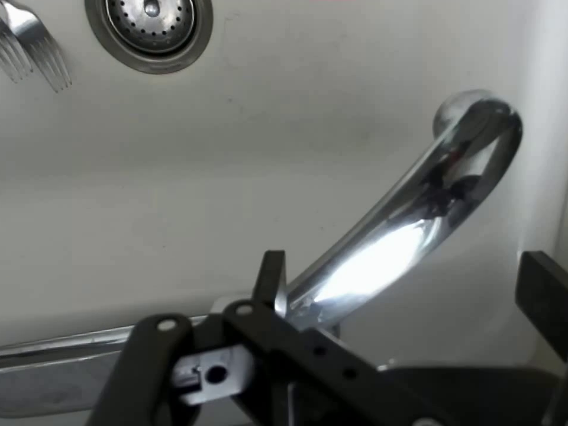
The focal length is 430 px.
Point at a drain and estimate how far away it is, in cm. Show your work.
Pixel: (151, 31)
Opposite edges: (96, 36), (209, 36)
Apparent size = 209 - 96 = 113 px
True size ~ 10.5 cm
Distance from the camera = focal length * true size / apparent size = 430 * 10.5 / 113 = 40.0 cm
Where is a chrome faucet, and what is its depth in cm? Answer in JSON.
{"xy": [22, 373], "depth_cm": 29.7}
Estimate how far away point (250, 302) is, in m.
0.118
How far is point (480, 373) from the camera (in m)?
0.095
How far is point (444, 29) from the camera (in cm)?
46.1
